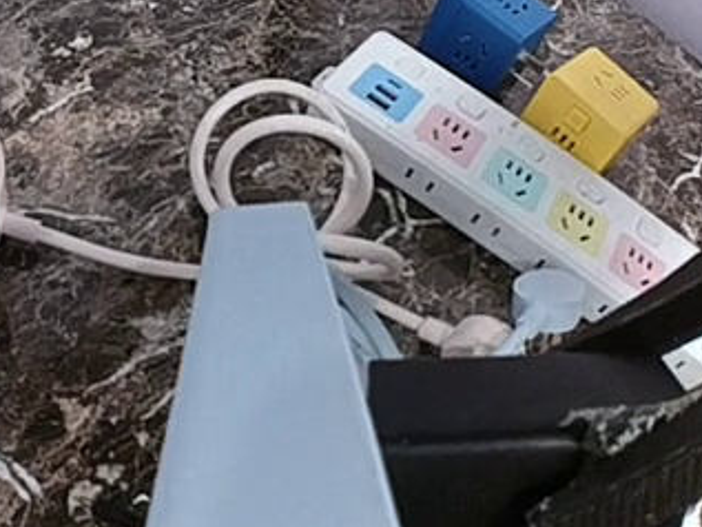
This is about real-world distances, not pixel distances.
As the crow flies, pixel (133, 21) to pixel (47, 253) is 6.8 in.
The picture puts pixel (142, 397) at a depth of 11.9 in.
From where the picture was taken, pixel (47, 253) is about 12.7 in away.
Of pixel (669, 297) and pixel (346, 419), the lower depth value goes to pixel (346, 419).
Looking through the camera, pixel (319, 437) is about 3.5 in away.
